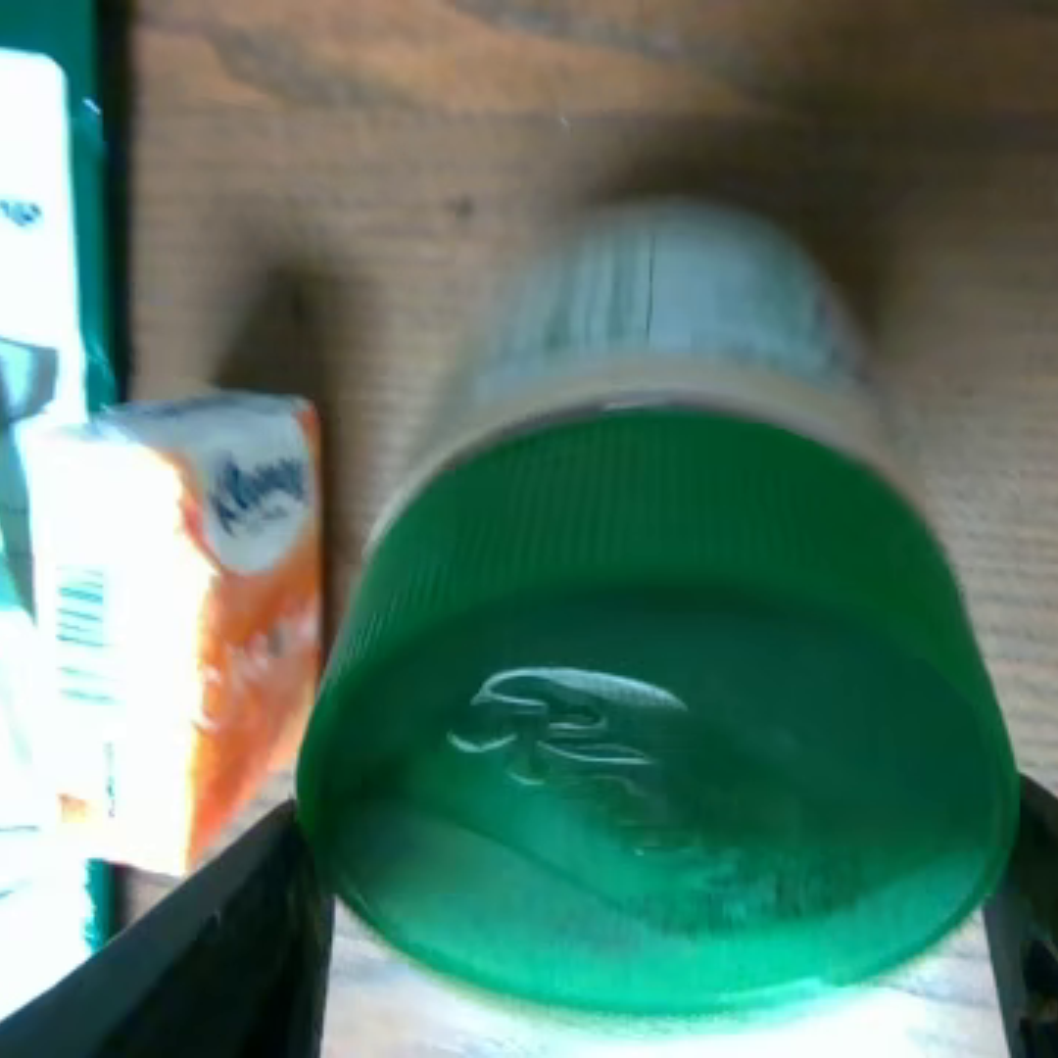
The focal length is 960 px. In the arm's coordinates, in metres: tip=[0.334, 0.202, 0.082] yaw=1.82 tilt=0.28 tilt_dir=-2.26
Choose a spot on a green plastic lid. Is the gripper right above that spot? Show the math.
Green plastic lid: at (659, 739)
Spot straight below the gripper: (632, 875)
Error right in the image ≈ 0.005 m
Error up in the image ≈ 0.018 m
Image right, in the arm's axes = (cos(yaw), sin(yaw)) = (cos(1.82), sin(1.82)) = (-0.247, 0.969)
Image up, in the arm's axes = (-sin(yaw), cos(yaw)) = (-0.969, -0.247)
Move = error right × image right + error up × image up = 0.005 × (-0.247, 0.969) + 0.018 × (-0.969, -0.247) = (-0.019, 0.000) m
New position = tip + move = (0.334, 0.202) + (-0.019, 0.000) = (0.315, 0.202) m
Length of the move = √((-0.019)² + 0.000²) = 0.019 m
Lined up (within 0.02 m)? 0.019 < 0.02, so yes
